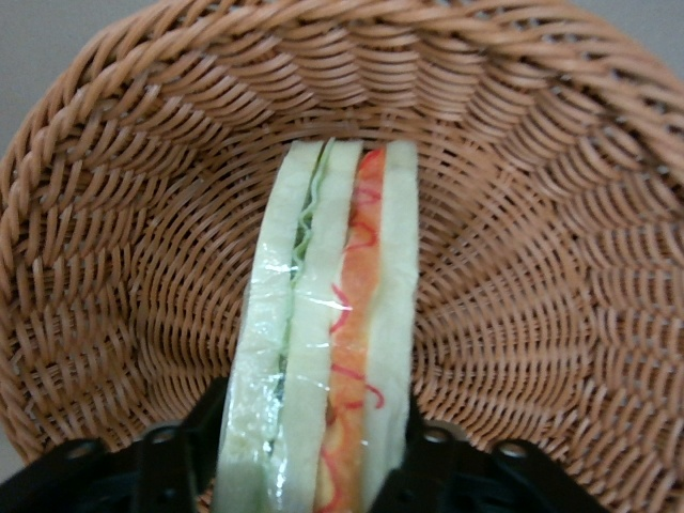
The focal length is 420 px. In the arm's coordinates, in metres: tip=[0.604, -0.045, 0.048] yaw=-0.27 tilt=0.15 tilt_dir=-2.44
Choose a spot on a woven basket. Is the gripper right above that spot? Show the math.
Woven basket: at (535, 268)
Where the gripper would land: (324, 351)
Error right in the picture ≈ 0.092 m
Error up in the picture ≈ 0.043 m
Picture right, in the arm's axes = (cos(yaw), sin(yaw)) = (cos(-0.27), sin(-0.27)) = (0.964, -0.267)
Picture up, in the arm's axes = (-sin(yaw), cos(yaw)) = (0.267, 0.964)
Move = error right * picture right + error up * picture up = 0.092 * (0.964, -0.267) + 0.043 * (0.267, 0.964) = (0.100, 0.017) m
Goal = tip + move = (0.604, -0.045) + (0.100, 0.017) = (0.704, -0.028) m
Distance to move = sqrt(0.100^2 + 0.017^2) = 0.101 m
Lined up (within 0.02 m)? 0.101 >= 0.02, so no
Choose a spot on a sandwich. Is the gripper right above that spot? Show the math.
Sandwich: at (330, 342)
Where the gripper would land: (324, 351)
Error right in the picture ≈ 0.012 m
Error up in the picture ≈ 0.043 m
Picture right, in the arm's axes = (cos(yaw), sin(yaw)) = (cos(-0.27), sin(-0.27)) = (0.964, -0.267)
Picture up, in the arm's axes = (-sin(yaw), cos(yaw)) = (0.267, 0.964)
Move = error right * picture right + error up * picture up = 0.012 * (0.964, -0.267) + 0.043 * (0.267, 0.964) = (0.023, 0.038) m
Goal = tip + move = (0.604, -0.045) + (0.023, 0.038) = (0.627, -0.007) m
Distance to move = sqrt(0.023^2 + 0.038^2) = 0.044 m
Lined up (within 0.02 m)? 0.044 >= 0.02, so no
